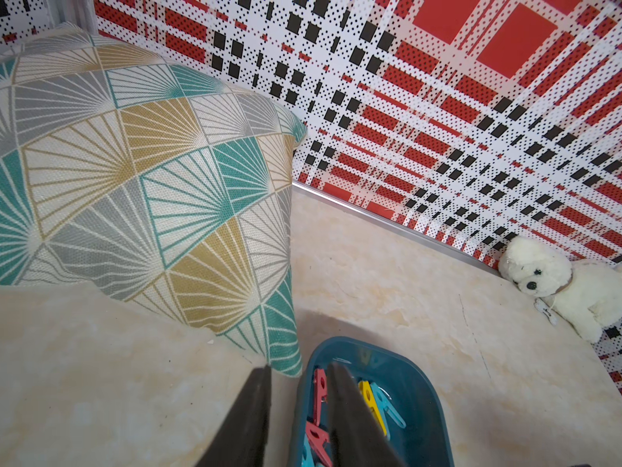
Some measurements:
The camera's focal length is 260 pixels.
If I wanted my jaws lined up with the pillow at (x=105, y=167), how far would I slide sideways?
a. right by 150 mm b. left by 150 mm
b
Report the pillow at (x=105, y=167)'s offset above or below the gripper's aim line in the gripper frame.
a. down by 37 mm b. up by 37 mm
b
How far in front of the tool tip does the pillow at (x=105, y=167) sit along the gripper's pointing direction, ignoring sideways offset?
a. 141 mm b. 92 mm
a
